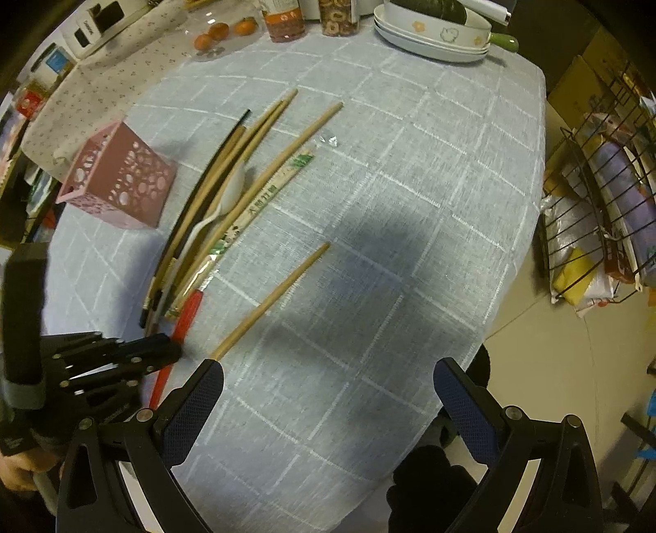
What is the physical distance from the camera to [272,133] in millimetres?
209

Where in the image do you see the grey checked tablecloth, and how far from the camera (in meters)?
(410, 184), 0.190 meters

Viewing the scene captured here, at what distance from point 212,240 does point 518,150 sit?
1.044 ft

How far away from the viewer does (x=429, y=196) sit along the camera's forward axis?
0.613 feet

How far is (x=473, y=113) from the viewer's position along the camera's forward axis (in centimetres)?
19.4

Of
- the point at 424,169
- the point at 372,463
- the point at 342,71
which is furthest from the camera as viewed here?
the point at 342,71

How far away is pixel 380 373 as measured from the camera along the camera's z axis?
17.2 cm

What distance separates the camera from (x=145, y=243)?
0.676 ft

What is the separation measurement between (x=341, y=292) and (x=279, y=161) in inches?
4.91

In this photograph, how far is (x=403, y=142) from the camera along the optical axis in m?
0.195

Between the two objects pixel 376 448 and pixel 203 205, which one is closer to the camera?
pixel 376 448

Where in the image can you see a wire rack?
(594, 197)

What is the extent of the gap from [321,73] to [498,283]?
29.2cm

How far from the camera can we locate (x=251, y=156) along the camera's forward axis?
8.13 inches

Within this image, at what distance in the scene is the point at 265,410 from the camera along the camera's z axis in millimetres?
175

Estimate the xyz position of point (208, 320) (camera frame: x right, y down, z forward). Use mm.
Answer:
(-99, 27, 189)

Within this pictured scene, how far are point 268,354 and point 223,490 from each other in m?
0.154

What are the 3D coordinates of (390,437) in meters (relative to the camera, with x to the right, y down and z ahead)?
(0.046, 0.113, 0.164)
